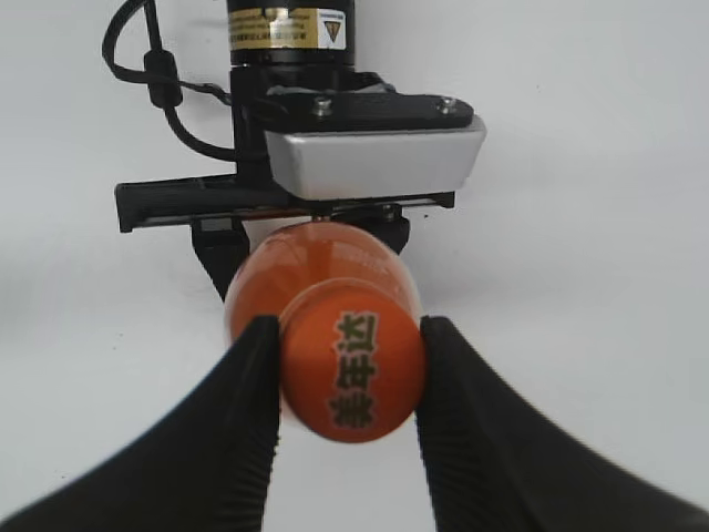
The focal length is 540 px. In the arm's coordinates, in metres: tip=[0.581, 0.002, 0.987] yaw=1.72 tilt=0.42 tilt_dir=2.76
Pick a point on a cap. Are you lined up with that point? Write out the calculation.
Cap: at (352, 375)
Spot straight below the gripper: (352, 362)
Error right in the image ≈ -0.004 m
Error up in the image ≈ 0.003 m
Image right, in the arm's axes = (cos(yaw), sin(yaw)) = (cos(1.72), sin(1.72)) = (-0.149, 0.989)
Image up, in the arm's axes = (-sin(yaw), cos(yaw)) = (-0.989, -0.149)
Move = error right × image right + error up × image up = -0.004 × (-0.149, 0.989) + 0.003 × (-0.989, -0.149) = (-0.002, -0.004) m
Target = tip + move = (0.581, 0.002) + (-0.002, -0.004) = (0.579, -0.002) m
Length of the move = √((-0.002)² + (-0.004)²) = 0.004 m
Lined up (within 0.02 m)? 0.004 < 0.02, so yes
